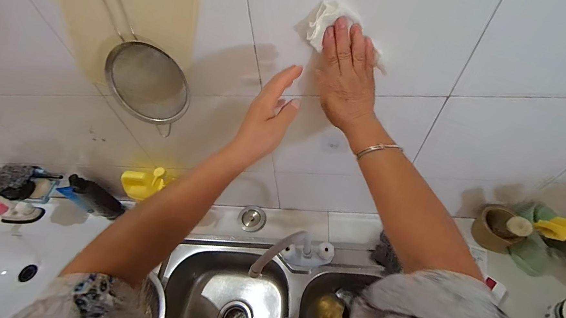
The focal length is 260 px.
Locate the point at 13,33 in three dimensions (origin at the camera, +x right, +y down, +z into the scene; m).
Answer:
(-0.793, -0.369, 0.762)

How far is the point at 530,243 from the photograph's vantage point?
0.68 meters

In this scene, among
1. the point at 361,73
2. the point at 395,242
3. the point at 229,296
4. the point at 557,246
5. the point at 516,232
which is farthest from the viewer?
the point at 229,296

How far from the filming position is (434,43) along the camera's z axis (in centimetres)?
39.7

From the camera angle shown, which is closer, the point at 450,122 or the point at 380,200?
the point at 380,200

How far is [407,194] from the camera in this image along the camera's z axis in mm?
350

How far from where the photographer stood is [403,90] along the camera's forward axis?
453 mm

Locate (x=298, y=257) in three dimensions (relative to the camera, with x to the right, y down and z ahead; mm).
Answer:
(44, 268, 706)

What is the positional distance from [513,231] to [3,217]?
4.837ft

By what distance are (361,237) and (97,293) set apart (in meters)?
0.65

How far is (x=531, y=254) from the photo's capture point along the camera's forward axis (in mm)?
672

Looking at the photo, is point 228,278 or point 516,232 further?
point 228,278

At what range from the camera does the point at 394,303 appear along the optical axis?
26.6 centimetres

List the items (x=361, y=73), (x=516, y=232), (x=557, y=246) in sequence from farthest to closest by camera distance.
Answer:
(x=557, y=246) → (x=516, y=232) → (x=361, y=73)

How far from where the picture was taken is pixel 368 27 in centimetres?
41.2

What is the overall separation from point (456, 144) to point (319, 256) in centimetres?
50.6

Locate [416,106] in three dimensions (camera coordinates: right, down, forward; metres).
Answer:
(0.246, -0.097, 0.477)

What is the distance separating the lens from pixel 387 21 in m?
0.40

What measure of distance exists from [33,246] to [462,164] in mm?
1414

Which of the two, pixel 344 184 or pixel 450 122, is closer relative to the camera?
pixel 450 122

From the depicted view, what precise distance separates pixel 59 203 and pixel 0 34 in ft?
1.77

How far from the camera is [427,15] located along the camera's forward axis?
14.96 inches

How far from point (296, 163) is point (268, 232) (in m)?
0.23
